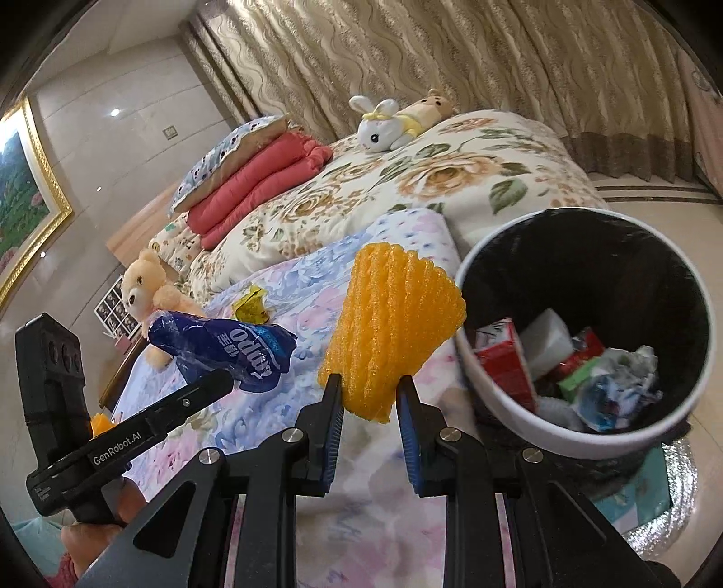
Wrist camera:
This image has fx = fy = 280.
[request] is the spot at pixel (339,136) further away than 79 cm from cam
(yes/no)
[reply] Yes
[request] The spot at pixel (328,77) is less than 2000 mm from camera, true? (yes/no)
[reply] Yes
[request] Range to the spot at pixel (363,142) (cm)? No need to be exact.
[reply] 71 cm
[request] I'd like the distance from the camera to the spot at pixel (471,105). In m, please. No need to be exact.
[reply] 1.04 m
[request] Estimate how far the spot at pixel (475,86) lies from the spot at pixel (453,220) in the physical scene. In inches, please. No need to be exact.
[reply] 48 in
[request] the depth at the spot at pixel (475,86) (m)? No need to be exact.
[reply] 0.97 m
